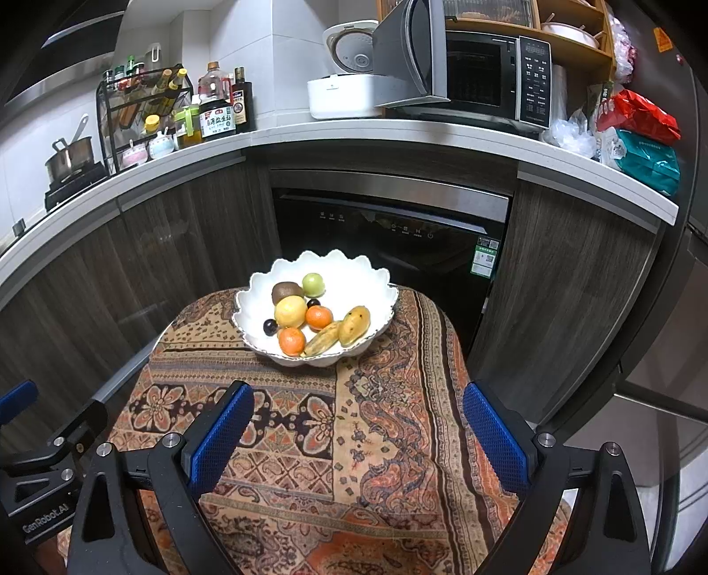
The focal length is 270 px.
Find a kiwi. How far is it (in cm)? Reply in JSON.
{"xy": [283, 288], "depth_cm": 49.9}
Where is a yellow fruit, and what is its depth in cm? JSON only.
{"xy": [291, 310], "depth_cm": 45.3}
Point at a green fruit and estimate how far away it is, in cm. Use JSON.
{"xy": [313, 284], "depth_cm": 53.2}
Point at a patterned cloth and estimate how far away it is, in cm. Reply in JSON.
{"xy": [357, 468], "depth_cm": 29.2}
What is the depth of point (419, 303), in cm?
53.7
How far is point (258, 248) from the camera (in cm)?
77.8
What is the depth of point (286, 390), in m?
0.39
